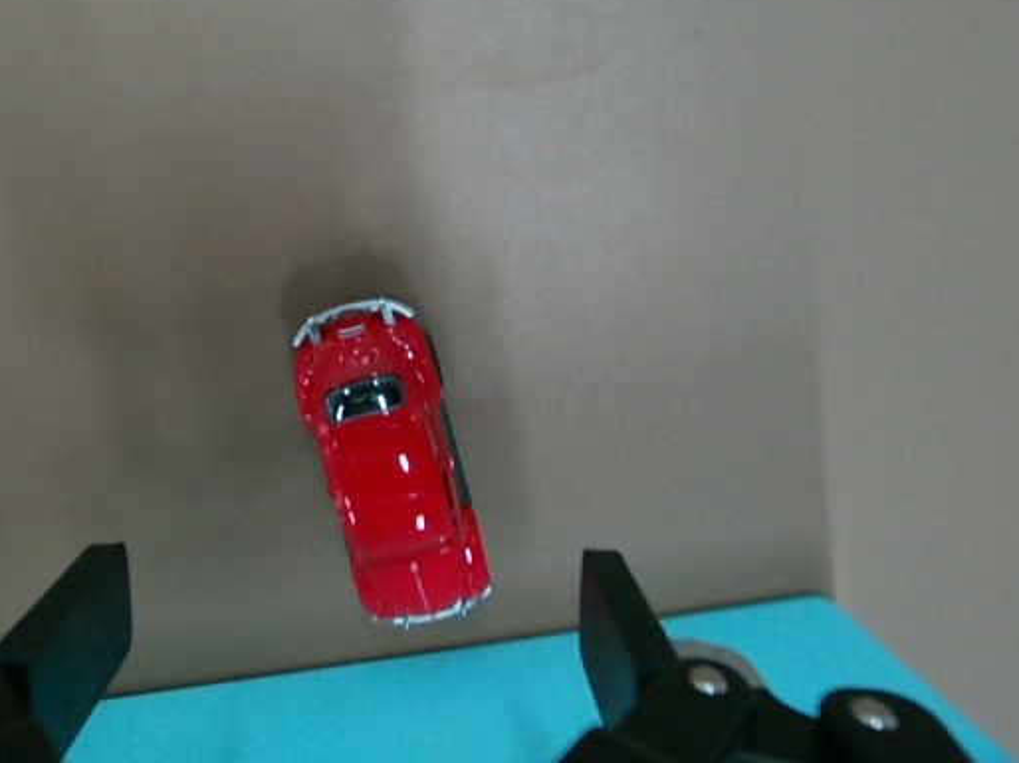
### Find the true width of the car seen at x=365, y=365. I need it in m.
Something like 0.042 m.

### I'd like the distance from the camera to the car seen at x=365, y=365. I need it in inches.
Approximately 9.3 in.

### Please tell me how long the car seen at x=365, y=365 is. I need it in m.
About 0.110 m.

